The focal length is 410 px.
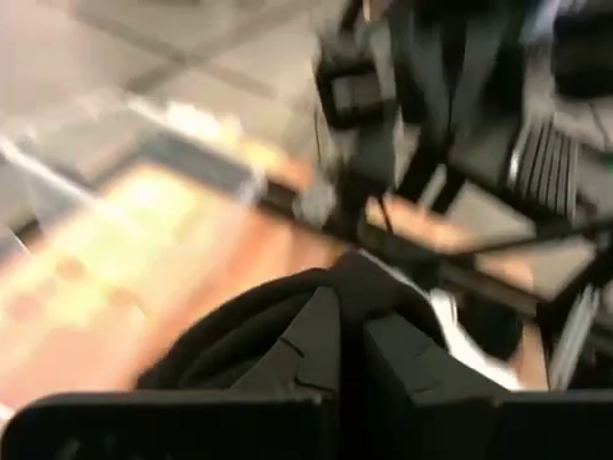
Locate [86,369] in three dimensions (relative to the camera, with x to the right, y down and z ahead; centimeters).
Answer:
(-23.9, 15.2, 44.2)

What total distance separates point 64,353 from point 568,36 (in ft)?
1.73

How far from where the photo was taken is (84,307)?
0.49m

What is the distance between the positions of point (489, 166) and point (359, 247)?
1.453ft

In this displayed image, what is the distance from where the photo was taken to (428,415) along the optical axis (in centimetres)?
5.2

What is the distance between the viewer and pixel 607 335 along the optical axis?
68.7cm

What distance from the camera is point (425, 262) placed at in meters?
0.68

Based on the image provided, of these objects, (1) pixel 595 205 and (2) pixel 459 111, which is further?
(1) pixel 595 205

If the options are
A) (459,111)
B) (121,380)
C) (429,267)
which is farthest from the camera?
(429,267)

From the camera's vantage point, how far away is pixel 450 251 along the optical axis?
0.68 m

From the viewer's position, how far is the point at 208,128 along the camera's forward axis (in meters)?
0.75

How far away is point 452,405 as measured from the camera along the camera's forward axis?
0.05 m

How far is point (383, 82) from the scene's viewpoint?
27.8 centimetres

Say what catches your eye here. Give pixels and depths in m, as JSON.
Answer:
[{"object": "black cloth", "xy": [276, 313], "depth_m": 0.103}]

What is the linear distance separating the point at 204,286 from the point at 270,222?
0.18 metres

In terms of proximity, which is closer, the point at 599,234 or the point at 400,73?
the point at 400,73

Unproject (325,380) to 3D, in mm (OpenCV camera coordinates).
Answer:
(3, 22, 61)

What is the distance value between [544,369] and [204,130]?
26.81 inches
